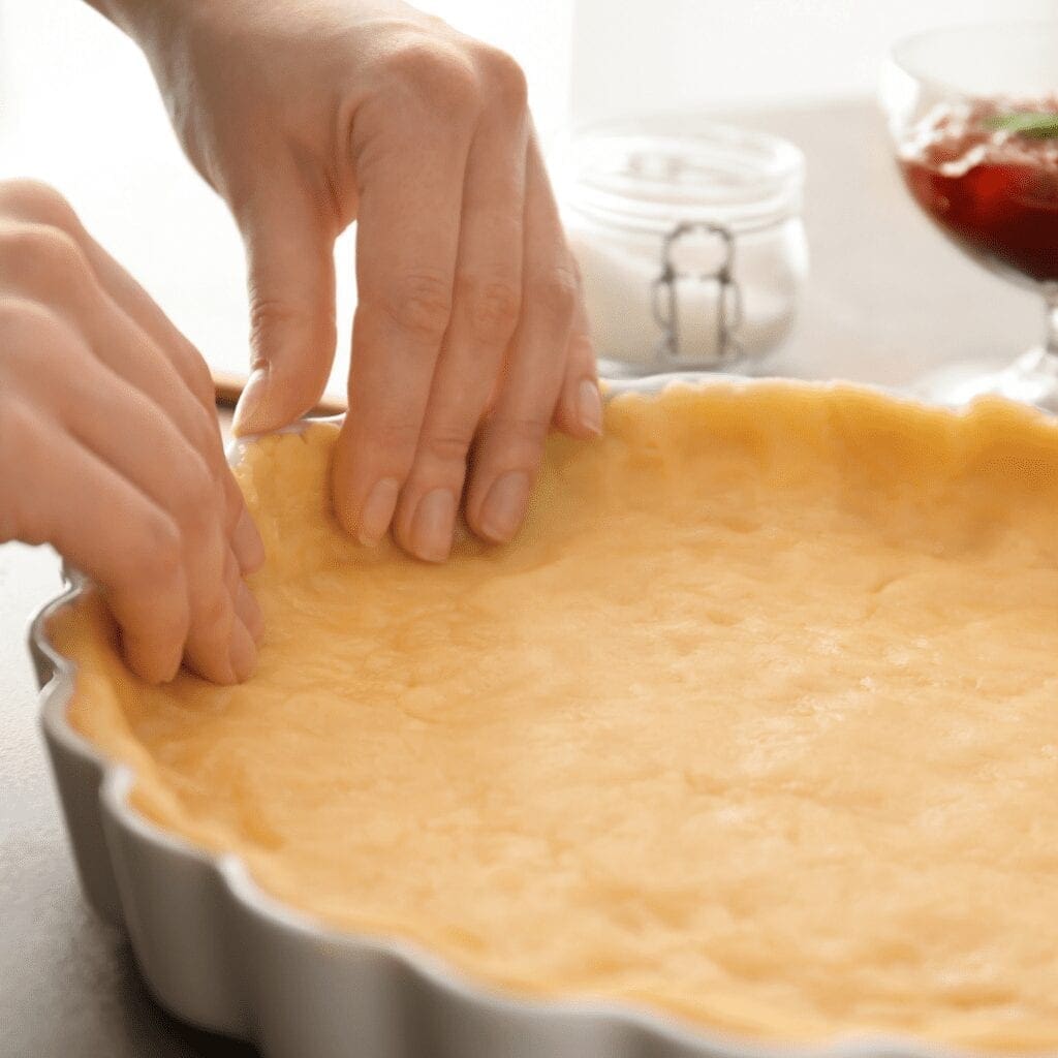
depth reading for the glass jar lid (m)	0.790
viewer distance to the glass jar (m)	0.741
Euclidean distance the glass jar lid near x=681, y=175 to the glass jar near x=685, y=243 (m)	0.057
depth at the spot at pixel x=716, y=387 (m)	0.623
camera-to-spot at pixel x=798, y=809 distance (m)	0.504
the spot at pixel x=754, y=673 distance from lens (m)	0.550
measured distance the spot at pixel x=1006, y=854 to the spot at pixel x=798, y=809 (m)	0.045
